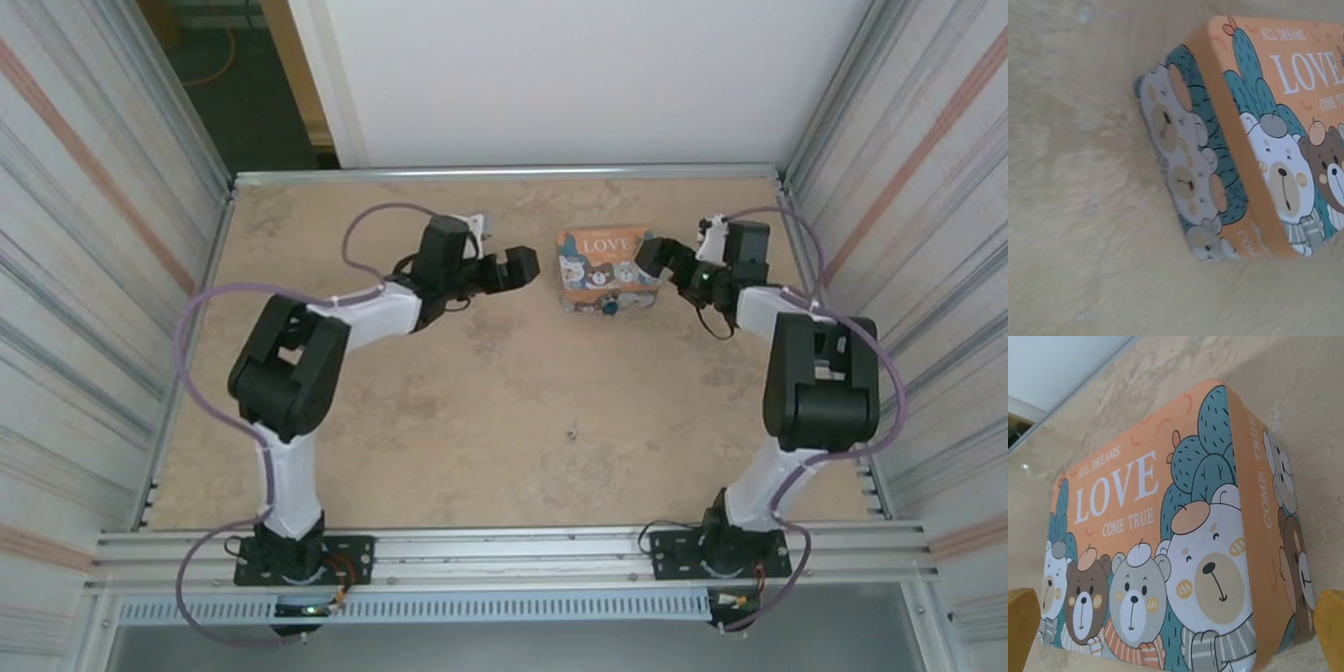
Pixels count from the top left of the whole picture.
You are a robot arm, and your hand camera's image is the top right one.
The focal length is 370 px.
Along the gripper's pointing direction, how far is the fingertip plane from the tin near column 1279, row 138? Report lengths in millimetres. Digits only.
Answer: 100
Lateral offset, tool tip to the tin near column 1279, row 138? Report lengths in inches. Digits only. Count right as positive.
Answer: 2.0
